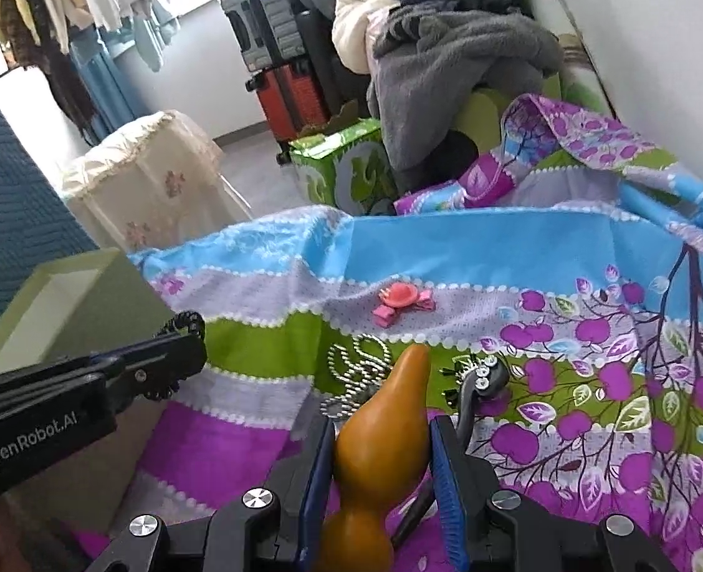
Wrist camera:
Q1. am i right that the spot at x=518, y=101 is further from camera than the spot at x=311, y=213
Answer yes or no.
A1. Yes.

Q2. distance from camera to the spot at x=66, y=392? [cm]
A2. 8.5 cm.

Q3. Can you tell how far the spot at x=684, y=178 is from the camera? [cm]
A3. 23.2 cm.

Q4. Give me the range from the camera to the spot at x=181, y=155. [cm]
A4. 70.8 cm.

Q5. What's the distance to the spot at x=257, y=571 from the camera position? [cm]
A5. 5.9 cm.

